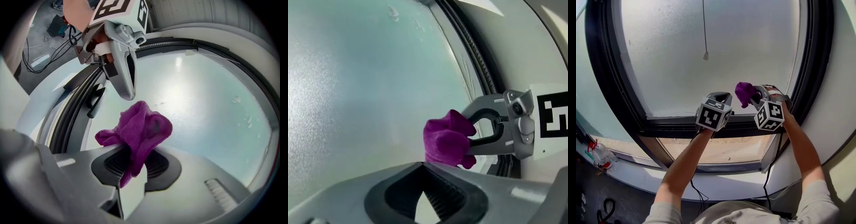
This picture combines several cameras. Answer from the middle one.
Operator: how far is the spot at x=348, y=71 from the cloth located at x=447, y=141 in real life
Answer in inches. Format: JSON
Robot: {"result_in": 6.6}
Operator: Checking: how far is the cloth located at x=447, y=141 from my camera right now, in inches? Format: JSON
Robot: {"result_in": 5.3}
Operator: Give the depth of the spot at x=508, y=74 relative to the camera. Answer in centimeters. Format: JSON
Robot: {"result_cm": 30.3}
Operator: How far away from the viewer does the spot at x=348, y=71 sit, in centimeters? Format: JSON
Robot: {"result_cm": 10.8}
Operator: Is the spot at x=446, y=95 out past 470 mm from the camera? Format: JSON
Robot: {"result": false}
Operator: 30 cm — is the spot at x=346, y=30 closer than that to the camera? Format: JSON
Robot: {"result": true}
